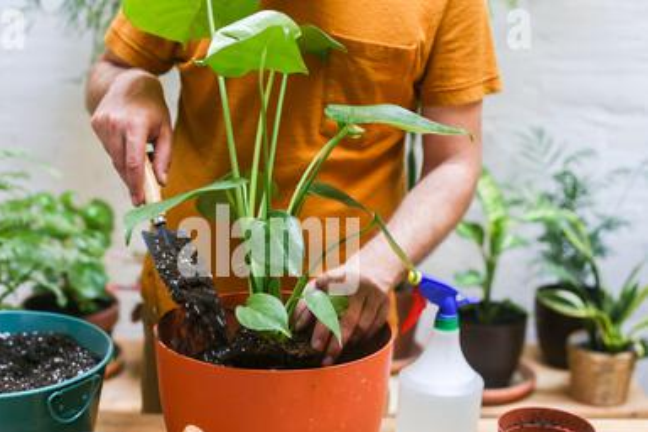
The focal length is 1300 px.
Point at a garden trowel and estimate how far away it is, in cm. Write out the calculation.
Pixel: (184, 274)
Opposite edges: (145, 156), (216, 345)
Apparent size = √((216 - 145)² + (345 - 156)²) = 202 px
Real size ≈ 21.6 cm
Depth = focal length · real size / apparent size = 1300 · 21.6 / 202 = 139.0 cm
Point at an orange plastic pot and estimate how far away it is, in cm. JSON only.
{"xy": [274, 424], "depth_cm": 133.8}
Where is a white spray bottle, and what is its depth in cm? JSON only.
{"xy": [439, 390], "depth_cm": 157.9}
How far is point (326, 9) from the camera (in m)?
1.64
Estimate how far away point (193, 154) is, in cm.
175.7
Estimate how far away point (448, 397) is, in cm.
157.6
